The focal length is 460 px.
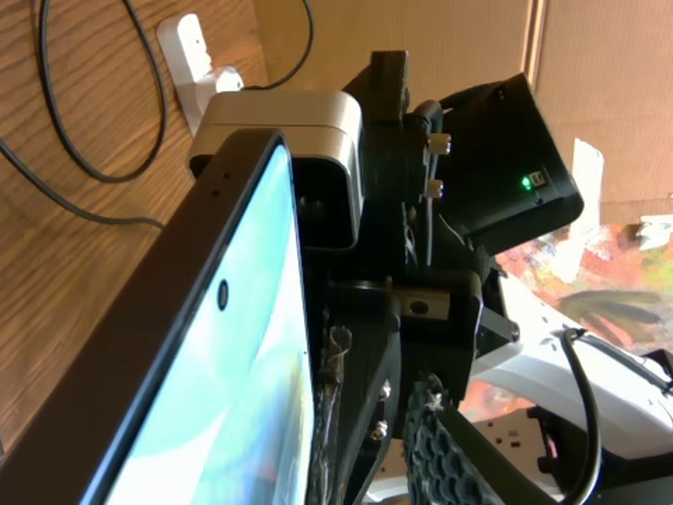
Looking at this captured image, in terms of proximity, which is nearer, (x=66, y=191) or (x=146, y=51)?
(x=66, y=191)

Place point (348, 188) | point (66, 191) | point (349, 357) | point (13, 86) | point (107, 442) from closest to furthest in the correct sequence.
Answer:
point (107, 442) → point (348, 188) → point (349, 357) → point (13, 86) → point (66, 191)

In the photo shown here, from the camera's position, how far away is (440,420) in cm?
7.8

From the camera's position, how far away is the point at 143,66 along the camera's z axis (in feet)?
1.310

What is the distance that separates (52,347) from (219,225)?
285 mm

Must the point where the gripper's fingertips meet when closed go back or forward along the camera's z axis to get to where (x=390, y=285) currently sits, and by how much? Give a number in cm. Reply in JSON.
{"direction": "forward", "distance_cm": 6.7}

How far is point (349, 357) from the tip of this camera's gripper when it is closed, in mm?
45

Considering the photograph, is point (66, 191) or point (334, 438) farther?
point (66, 191)

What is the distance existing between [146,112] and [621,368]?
42.8cm

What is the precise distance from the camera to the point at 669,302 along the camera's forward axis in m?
1.045

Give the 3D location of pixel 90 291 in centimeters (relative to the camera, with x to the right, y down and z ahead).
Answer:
(-18.2, 2.9, 32.0)

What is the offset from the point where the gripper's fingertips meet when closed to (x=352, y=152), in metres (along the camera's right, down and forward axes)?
(0.014, -0.059, 0.019)

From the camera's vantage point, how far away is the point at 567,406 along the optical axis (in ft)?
1.058

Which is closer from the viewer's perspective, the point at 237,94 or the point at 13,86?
the point at 237,94

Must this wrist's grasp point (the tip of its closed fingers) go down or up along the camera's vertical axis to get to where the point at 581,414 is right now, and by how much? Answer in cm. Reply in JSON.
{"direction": "down", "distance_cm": 7.8}

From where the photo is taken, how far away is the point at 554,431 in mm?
408

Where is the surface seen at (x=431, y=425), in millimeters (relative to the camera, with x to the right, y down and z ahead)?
(16, 30, 79)

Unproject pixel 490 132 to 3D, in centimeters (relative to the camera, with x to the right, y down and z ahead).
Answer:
(6.2, -4.9, 19.2)

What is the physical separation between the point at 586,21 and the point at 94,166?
0.736 metres

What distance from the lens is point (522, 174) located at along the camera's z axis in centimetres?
19.4

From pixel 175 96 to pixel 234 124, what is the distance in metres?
0.388

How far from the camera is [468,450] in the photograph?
70mm

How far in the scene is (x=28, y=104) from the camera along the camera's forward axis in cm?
26.8

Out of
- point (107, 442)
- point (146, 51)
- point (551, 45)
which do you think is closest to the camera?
point (107, 442)

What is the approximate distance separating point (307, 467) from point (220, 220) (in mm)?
82

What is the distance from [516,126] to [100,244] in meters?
0.294

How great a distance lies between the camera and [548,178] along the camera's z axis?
0.645ft
